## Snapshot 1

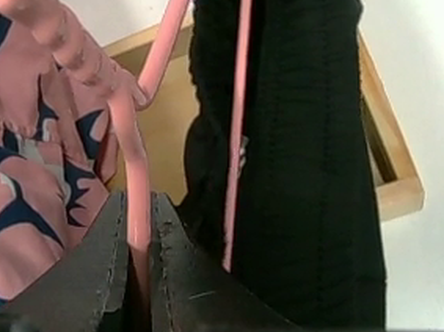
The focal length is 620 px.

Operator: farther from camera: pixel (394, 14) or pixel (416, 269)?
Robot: Pixel (394, 14).
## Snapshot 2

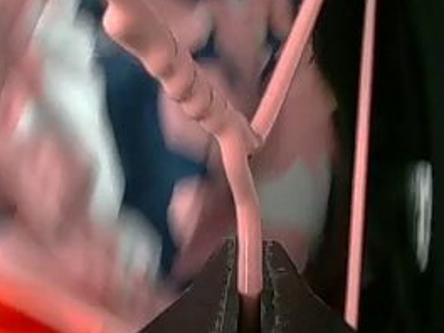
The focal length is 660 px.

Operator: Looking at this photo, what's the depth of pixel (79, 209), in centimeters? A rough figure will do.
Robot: Roughly 21 centimeters from the viewpoint.
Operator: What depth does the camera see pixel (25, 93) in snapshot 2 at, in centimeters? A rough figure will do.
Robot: The camera is 21 centimeters from pixel (25, 93) in snapshot 2.
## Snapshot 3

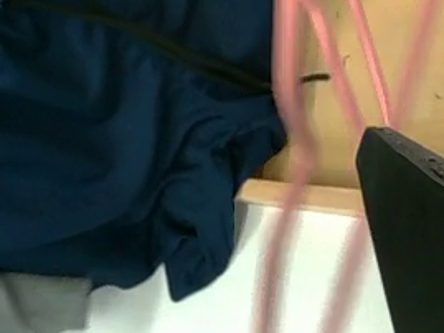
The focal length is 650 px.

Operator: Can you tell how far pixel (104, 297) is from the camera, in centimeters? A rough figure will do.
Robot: About 72 centimeters from the camera.
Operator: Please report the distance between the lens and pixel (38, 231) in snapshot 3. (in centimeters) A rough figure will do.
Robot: 43 centimeters.
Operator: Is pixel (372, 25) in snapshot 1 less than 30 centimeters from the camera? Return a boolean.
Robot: false
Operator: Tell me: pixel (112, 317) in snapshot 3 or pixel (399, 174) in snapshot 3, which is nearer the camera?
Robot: It looks like pixel (399, 174) in snapshot 3 is nearer.
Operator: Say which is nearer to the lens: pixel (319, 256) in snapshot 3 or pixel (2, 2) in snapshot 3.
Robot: Closer: pixel (2, 2) in snapshot 3
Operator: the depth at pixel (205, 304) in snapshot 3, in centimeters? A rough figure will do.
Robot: Approximately 64 centimeters.
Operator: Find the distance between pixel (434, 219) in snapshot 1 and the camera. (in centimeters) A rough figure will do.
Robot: I'd estimate 54 centimeters.
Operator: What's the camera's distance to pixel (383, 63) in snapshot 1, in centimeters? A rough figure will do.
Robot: The camera is 60 centimeters from pixel (383, 63) in snapshot 1.
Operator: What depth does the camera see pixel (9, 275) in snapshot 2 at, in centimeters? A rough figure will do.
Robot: Estimated at 20 centimeters.
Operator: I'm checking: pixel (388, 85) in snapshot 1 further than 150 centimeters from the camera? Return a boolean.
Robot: false
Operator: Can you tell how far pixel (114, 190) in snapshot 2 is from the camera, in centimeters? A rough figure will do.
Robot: It's about 22 centimeters away.
